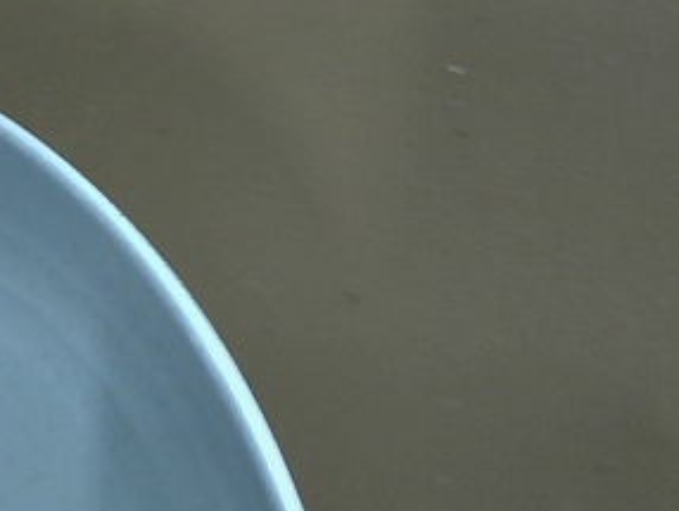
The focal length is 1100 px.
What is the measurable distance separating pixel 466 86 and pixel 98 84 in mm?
78

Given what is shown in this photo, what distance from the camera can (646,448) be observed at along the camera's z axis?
20.2 centimetres

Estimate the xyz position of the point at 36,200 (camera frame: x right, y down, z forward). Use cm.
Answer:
(-5.3, -1.0, 18.9)

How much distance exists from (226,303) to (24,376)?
4.5 centimetres

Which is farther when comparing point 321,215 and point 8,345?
point 321,215

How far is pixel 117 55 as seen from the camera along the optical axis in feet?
0.753

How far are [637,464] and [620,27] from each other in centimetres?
8.0

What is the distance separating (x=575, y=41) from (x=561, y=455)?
3.01 inches

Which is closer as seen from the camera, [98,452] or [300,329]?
[98,452]

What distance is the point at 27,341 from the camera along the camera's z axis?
0.635ft

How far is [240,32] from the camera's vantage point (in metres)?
0.224

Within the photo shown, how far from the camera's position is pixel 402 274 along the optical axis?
214 millimetres

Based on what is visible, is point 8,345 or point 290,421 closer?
point 8,345

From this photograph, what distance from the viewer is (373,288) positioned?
0.215 meters

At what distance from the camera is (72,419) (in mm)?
193

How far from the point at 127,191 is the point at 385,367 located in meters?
0.065

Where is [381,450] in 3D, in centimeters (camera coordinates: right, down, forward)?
(0.8, 3.7, 21.2)

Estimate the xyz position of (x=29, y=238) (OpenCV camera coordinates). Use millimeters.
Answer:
(-55, -3, 191)

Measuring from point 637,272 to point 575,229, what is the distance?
13mm

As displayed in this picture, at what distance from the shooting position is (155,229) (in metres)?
0.226

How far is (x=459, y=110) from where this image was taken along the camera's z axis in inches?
8.38
